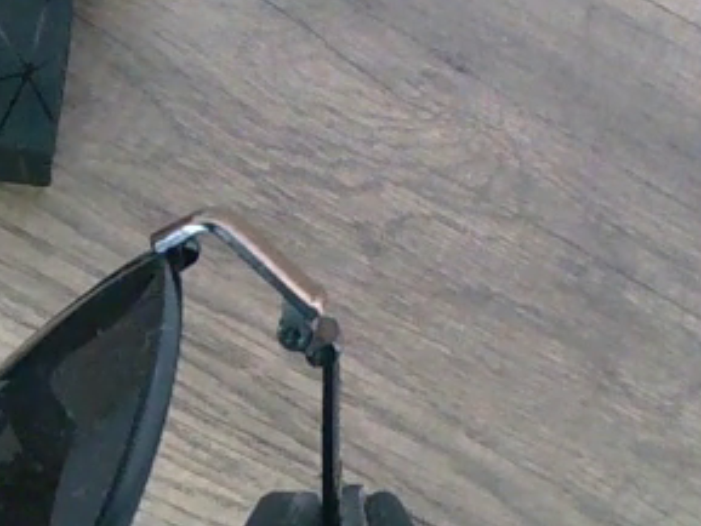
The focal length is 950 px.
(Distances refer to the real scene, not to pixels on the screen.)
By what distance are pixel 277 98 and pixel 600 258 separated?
12.9 cm

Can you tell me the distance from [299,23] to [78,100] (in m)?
0.08

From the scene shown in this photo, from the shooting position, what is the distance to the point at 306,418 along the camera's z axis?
0.29 m

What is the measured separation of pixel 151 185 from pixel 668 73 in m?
0.21

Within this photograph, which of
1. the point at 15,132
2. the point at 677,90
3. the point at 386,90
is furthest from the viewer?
the point at 677,90

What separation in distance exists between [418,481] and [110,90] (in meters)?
0.16

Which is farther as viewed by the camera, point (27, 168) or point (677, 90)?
point (677, 90)

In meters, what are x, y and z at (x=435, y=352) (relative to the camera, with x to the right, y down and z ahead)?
(0.028, 0.029, 0.315)

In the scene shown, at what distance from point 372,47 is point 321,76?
0.080 ft

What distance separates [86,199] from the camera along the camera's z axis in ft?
0.96

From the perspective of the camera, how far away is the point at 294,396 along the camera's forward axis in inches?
11.67

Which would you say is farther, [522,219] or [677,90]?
[677,90]

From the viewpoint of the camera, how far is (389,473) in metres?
0.30

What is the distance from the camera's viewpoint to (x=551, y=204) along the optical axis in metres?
0.34

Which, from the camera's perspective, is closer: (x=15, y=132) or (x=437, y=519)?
(x=15, y=132)

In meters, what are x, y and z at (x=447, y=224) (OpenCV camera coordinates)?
(0.033, -0.014, 0.330)

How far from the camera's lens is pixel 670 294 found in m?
0.35

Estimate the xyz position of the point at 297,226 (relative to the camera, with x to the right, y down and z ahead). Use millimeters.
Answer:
(-18, -12, 312)

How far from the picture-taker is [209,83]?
317 millimetres

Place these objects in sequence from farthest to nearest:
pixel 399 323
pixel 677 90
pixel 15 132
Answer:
pixel 677 90 > pixel 399 323 > pixel 15 132

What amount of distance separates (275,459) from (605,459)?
11.3cm

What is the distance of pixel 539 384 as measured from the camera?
1.061ft

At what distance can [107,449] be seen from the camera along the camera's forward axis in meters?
0.09
